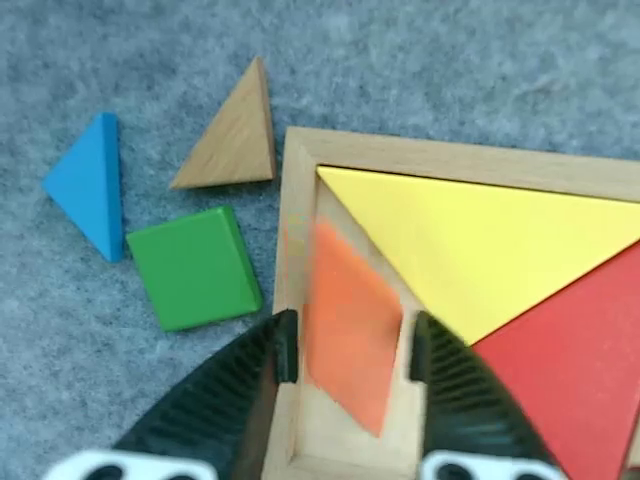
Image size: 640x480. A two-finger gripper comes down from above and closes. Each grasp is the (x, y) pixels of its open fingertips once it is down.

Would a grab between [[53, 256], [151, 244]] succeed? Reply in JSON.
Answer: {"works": false, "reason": "blocked"}

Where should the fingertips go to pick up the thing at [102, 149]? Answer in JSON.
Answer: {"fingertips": [[27, 181], [153, 189]]}

